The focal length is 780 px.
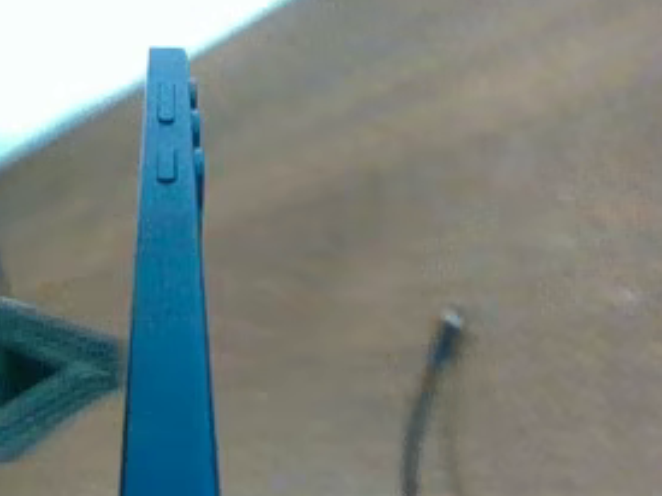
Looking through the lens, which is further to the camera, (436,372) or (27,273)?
(27,273)

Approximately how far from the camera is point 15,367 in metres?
0.280

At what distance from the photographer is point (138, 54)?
1.981 ft

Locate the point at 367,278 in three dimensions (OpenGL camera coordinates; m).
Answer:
(0.019, -0.018, -0.468)

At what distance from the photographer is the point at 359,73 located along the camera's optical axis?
0.501 metres

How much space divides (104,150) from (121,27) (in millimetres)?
123

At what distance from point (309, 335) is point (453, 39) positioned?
0.190 meters

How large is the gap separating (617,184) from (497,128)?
2.79 inches

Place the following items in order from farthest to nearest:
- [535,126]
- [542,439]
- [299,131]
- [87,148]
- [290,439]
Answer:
[87,148], [299,131], [290,439], [535,126], [542,439]

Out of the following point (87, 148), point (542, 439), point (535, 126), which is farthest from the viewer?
point (87, 148)

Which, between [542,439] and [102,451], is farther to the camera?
[102,451]

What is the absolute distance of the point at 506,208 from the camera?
0.426 metres

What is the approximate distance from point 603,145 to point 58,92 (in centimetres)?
44.1

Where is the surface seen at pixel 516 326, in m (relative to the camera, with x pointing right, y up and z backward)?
(0.089, -0.039, -0.409)

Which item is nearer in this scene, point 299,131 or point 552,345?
point 552,345

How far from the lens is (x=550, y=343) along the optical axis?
0.398 m

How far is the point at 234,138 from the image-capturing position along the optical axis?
558mm

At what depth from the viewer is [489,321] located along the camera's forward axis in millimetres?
418

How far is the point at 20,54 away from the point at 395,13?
293 millimetres

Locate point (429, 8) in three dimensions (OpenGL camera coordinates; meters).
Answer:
(0.055, 0.139, -0.480)

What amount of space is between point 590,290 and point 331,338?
0.149 meters

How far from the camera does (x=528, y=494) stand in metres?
0.388

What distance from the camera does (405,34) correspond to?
48.7 cm
